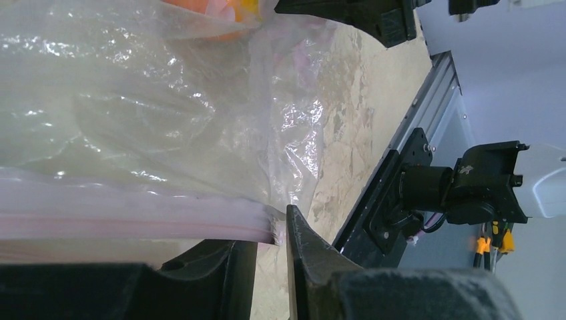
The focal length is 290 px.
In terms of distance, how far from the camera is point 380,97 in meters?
0.395

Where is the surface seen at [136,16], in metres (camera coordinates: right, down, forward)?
(-0.100, -0.097, 0.190)

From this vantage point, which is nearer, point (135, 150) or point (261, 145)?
point (135, 150)

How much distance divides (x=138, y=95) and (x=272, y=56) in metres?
0.124

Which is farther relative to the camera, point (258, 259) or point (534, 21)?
point (534, 21)

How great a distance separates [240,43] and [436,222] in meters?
0.411

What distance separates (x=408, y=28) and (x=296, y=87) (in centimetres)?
14.1

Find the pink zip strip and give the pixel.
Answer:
(134, 224)

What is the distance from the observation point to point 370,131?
379 mm

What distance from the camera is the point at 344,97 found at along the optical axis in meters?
0.341

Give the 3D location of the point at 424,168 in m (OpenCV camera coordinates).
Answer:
(0.189, 0.010, 0.392)

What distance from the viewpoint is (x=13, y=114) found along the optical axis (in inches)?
6.10

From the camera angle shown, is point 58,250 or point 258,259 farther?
point 258,259

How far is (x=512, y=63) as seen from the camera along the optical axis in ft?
1.614

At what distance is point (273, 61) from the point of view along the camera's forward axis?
26.7 centimetres

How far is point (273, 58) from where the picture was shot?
26.6 centimetres

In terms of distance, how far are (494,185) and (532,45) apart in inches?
12.62

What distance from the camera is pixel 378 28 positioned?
0.560ft
